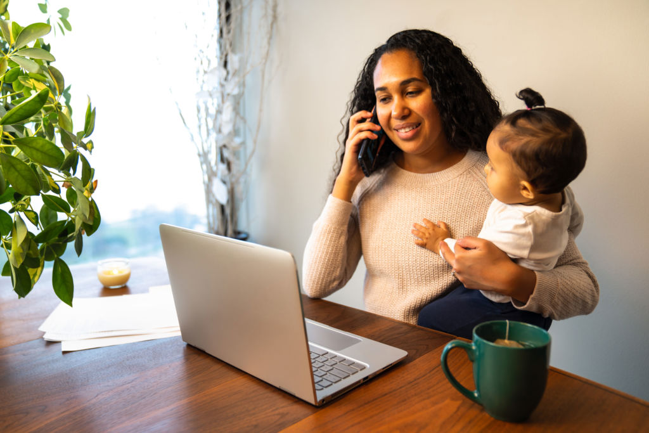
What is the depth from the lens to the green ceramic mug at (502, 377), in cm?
63.3
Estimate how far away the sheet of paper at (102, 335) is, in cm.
101.7
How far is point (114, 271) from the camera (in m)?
1.380
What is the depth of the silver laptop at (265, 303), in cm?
80.8
